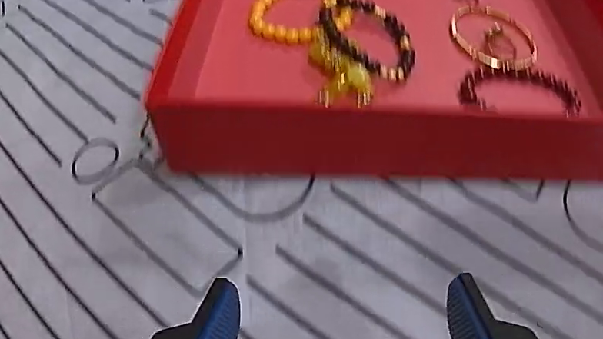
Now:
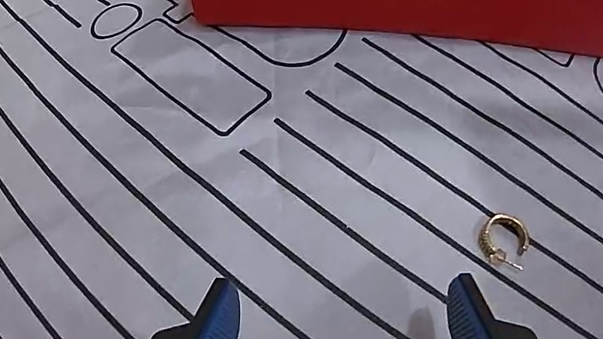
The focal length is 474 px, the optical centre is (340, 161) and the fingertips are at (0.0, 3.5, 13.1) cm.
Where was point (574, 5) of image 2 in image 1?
[543, 143]
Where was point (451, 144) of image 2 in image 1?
[412, 298]
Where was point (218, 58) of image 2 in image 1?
[192, 211]
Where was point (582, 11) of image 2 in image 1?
[552, 146]
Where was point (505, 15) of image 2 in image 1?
[474, 156]
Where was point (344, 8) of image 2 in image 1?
[311, 161]
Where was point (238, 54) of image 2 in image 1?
[211, 206]
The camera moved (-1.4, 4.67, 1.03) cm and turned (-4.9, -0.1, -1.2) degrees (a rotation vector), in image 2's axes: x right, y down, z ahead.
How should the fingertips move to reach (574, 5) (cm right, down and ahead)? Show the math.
Same point in image 1: (543, 143)
Lens distortion: too large to triangulate
Depth by eye: about 18.1 cm
Right of the camera: about 10.2 cm
Down from the camera: about -6.8 cm
Offset = (right, down, depth) - fingertips = (10.2, -6.8, 18.1) - (0.0, 3.5, 13.1) = (10.2, -10.3, 5.0) cm
If I closed now, would that point be between the fingertips? no
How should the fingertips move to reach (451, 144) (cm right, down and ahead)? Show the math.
Same point in image 1: (412, 298)
Lens distortion: small
Without the rotation = (412, 298) rotated by (4.9, 0.1, 1.2) degrees = (409, 257)
Disparity in y = 257 - 144 = 113 px
Pixels from centre = 257 - 161 = 96 px
Depth = (focal length * move down - pixels from centre * move ahead) / disparity = (474 * 4.67 - 96 * 1.03) / 113 = (2213.58 - 98.88) / 113 = 2114.7 / 113 = 18.7 cm
Right of the camera = (x - centre x) * depth / focal length = (451 - 340) * 18.7 / 474 = 4.4 cm
Down from the camera = (y - centre y) * depth / focal length = (144 - 161) * 18.7 / 474 = -0.7 cm
Offset = (right, down, depth) - fingertips = (4.4, -0.7, 18.7) - (0.0, 3.5, 13.1) = (4.4, -4.2, 5.6) cm
If I closed now, would that point be between the fingertips? no
